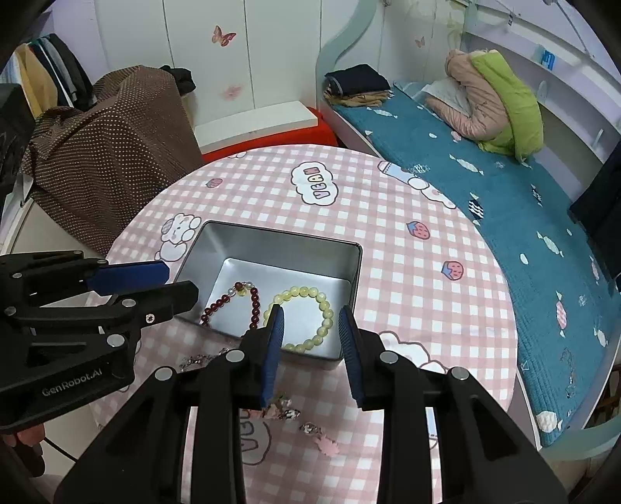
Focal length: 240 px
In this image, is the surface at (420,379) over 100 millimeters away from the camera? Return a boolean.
False

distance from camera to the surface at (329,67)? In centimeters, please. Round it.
Approx. 106 centimeters

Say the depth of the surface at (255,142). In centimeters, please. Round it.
Approx. 104 centimeters

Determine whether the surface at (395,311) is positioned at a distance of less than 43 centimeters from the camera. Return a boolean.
True

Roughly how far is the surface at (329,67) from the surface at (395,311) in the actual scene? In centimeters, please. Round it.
Approx. 139 centimeters

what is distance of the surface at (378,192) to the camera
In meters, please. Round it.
Approx. 0.31 meters

